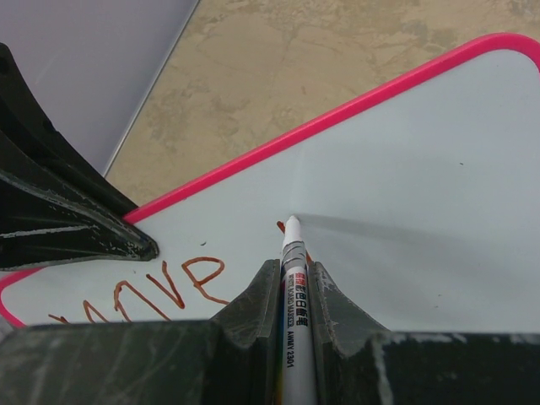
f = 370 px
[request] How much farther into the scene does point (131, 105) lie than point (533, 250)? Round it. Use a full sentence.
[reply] The extra depth of point (131, 105) over point (533, 250) is 51 cm.
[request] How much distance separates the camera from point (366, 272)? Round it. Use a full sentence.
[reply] Along the camera's viewing axis, point (366, 272) is 20 cm out.
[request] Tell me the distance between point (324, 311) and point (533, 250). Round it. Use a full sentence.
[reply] Point (324, 311) and point (533, 250) sit about 15 cm from each other.
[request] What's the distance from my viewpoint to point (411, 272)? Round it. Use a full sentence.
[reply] Seen from the camera, point (411, 272) lies at a depth of 20 cm.
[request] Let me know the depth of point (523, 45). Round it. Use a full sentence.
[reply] Point (523, 45) appears at a camera distance of 13 cm.
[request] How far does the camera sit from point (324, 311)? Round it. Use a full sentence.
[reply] As far as I can tell, point (324, 311) is 9 cm from the camera.
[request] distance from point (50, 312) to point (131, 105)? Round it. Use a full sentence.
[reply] The segment joining point (50, 312) and point (131, 105) has a length of 51 cm.
